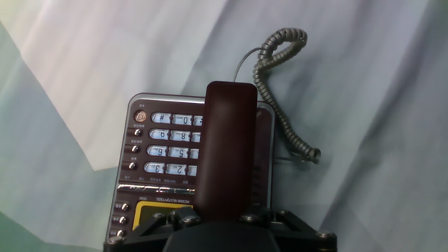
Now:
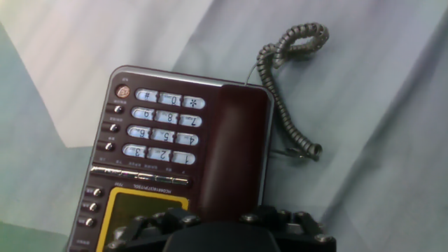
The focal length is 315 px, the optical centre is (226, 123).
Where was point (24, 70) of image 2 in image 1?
[52, 105]
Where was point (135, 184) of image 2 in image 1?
[157, 197]
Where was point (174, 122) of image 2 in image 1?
[187, 139]
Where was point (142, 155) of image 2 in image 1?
[161, 171]
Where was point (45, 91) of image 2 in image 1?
[72, 122]
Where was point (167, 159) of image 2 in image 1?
[183, 173]
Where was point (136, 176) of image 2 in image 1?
[157, 190]
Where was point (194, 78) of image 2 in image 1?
[201, 99]
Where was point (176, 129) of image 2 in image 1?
[189, 145]
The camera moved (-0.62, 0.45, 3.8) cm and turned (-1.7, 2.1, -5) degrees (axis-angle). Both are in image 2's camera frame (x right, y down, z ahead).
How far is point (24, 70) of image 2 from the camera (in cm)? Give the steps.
In image 1: (52, 105)
Lens distortion: small
Without the rotation = (52, 105) rotated by (1.7, -2.1, 5) degrees = (39, 79)
Shift in x = 39 − 24 = 15 px
Pixels from centre = 39 − 226 = -187 px
Depth = (focal length × move right − pixels from centre × move ahead) / shift = (315 × (-0.62) − (-187) × 3.8) / 15 = (-195.3 − (-710.6)) / 15 = 515.3 / 15 = 34.4 cm
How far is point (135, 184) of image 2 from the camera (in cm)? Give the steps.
In image 1: (157, 197)
Lens distortion: small
Without the rotation = (157, 197) rotated by (1.7, -2.1, 5) degrees = (139, 181)
Shift in x = 139 − 135 = 4 px, too small to triangulate
Depth ≈ 28.8 cm
